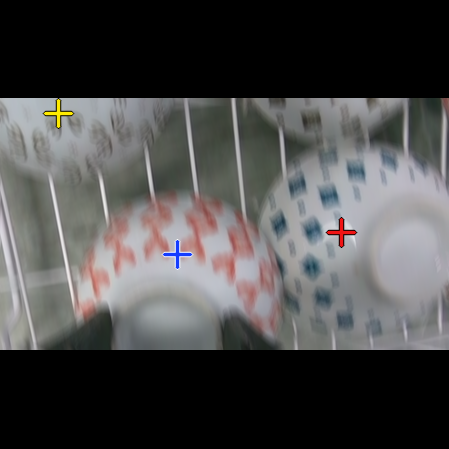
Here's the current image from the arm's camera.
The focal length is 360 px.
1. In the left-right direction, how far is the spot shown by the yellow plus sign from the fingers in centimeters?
4.9 cm to the left.
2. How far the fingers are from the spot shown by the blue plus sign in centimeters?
2.6 cm.
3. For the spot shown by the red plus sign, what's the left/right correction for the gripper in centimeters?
7.9 cm to the right.
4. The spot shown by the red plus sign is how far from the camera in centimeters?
17.2 cm.
